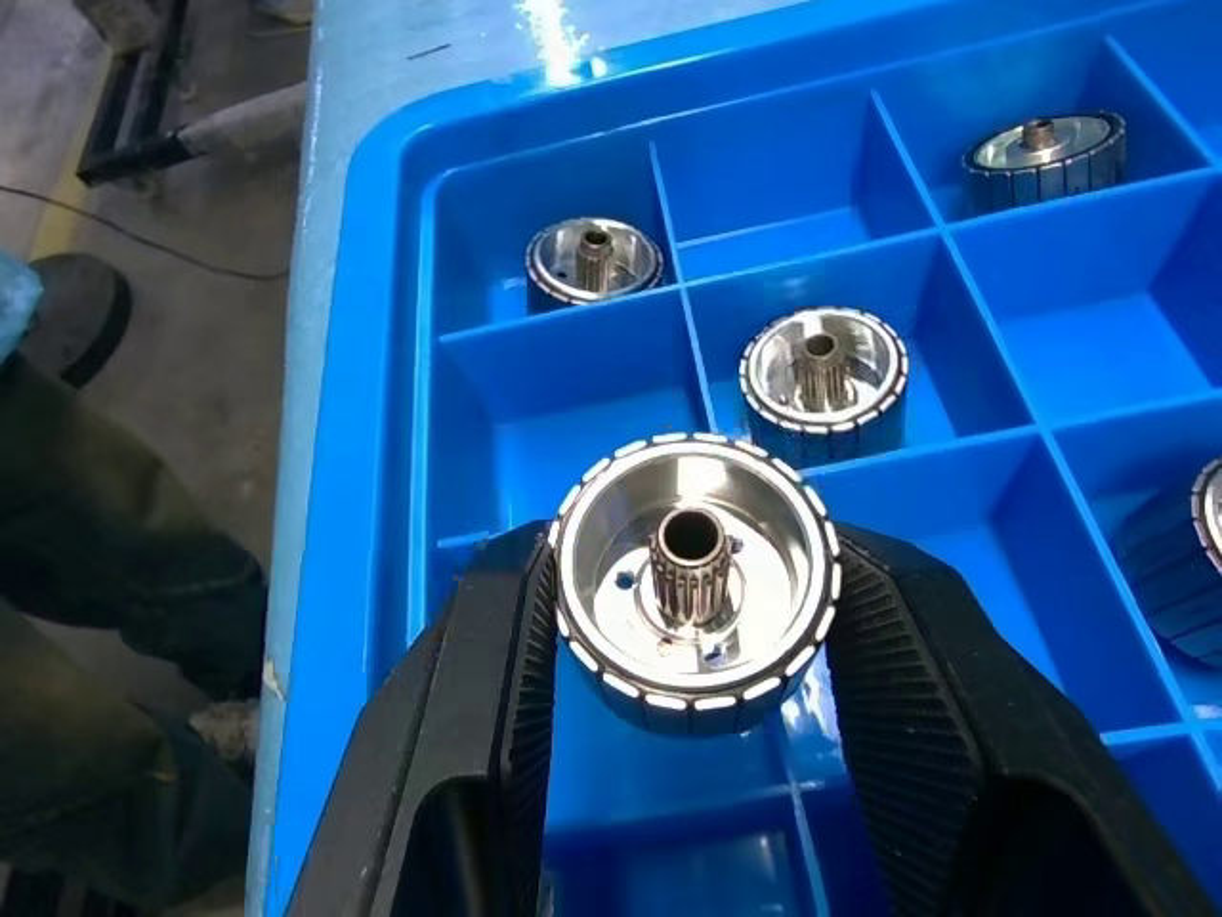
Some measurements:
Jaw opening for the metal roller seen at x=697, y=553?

3.3 cm

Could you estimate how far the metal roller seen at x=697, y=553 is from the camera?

9.4 cm

